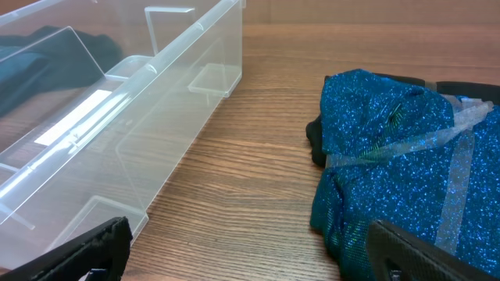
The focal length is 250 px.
<question>To grab the sparkly garment at (379, 110), do I steer left or right?</question>
<answer>right</answer>
<question>How far forward along the gripper's pointing direction does the sparkly garment at (379, 110) sit relative to the gripper's fingertips? [cm] Leave out the unit.</question>
<answer>13.0</answer>
